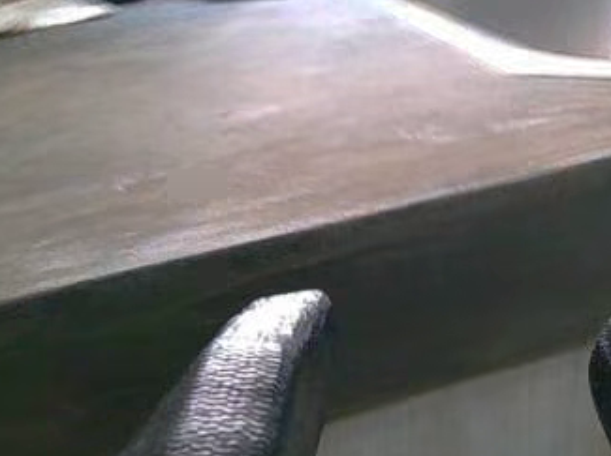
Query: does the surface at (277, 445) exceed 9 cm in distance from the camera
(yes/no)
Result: No.
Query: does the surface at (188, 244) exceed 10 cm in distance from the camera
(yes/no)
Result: Yes.
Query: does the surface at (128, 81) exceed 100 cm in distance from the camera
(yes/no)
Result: No.
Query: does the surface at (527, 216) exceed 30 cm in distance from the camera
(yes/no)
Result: No.
